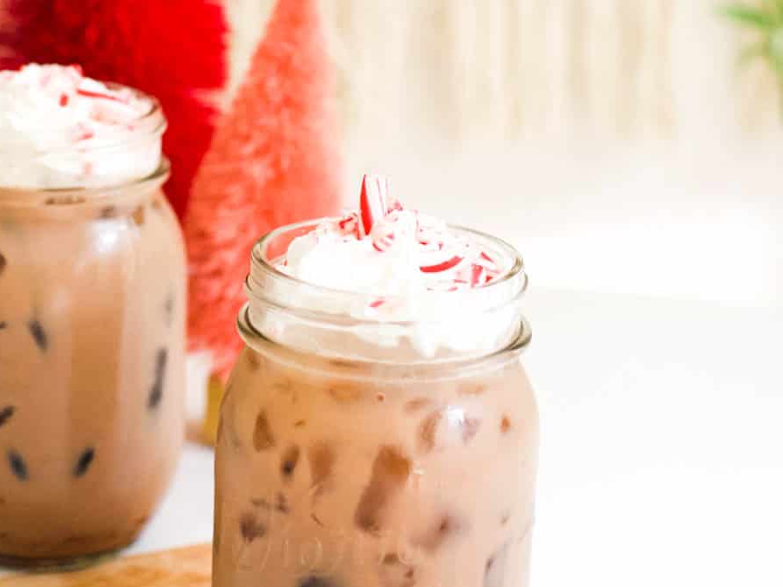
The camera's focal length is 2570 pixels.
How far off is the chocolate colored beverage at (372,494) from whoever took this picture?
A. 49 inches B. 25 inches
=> B. 25 inches
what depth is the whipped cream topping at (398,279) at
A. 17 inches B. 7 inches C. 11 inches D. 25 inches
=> D. 25 inches
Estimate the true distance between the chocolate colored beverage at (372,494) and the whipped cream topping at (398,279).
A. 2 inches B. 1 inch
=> A. 2 inches
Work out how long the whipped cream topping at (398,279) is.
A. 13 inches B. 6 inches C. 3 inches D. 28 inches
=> C. 3 inches
